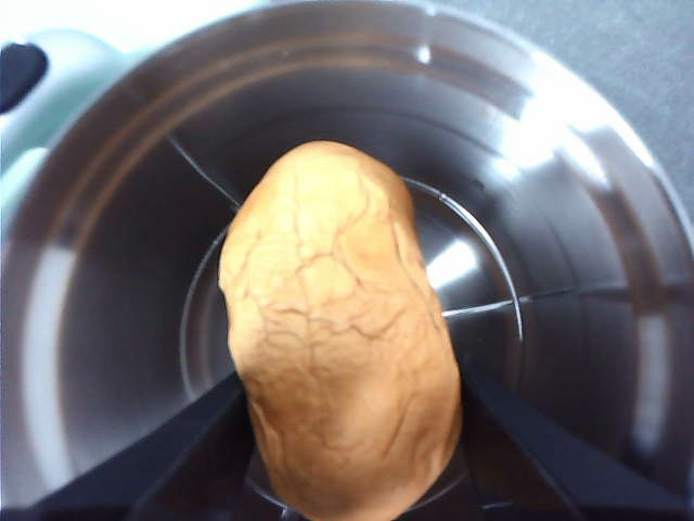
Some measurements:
depth of the spot at <583, 43> (inches): 10.0
the spot at <644, 322> depth estimate (inches): 4.2
direct distance the spot at <241, 64>–the spot at <320, 329> (inches): 2.6
